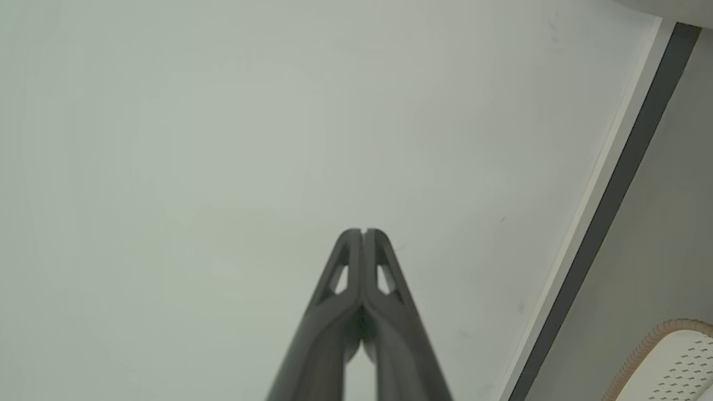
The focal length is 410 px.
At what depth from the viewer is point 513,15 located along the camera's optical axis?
488 mm

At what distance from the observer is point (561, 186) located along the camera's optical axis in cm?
60.7

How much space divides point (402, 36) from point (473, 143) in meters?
0.179

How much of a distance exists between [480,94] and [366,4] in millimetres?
190

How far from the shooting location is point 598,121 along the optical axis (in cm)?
56.4

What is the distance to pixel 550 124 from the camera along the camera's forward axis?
56.2cm

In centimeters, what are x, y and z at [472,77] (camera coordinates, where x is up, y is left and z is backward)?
(16.1, -15.2, -52.3)

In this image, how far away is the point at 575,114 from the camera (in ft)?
1.832

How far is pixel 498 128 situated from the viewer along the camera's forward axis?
1.832 ft

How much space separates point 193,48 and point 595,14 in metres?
0.495

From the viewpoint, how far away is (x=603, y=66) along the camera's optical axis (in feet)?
1.716

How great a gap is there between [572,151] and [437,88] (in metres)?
0.233

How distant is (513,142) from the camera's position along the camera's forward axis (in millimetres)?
570

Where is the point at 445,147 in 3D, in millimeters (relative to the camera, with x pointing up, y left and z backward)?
(73, -123, -560)

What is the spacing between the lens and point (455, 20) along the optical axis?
488 millimetres

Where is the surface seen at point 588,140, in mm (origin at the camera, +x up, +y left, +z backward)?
(88, -339, -578)

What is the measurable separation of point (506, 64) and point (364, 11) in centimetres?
20.0
